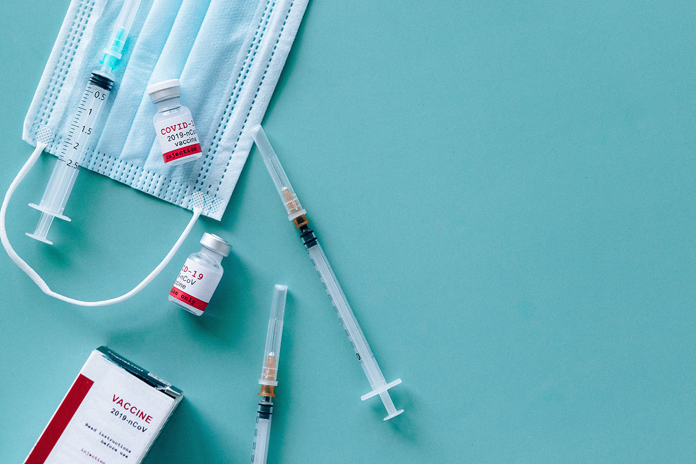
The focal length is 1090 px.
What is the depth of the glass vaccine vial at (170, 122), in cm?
47.3
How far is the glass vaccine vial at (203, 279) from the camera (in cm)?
47.5
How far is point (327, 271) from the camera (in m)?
0.491
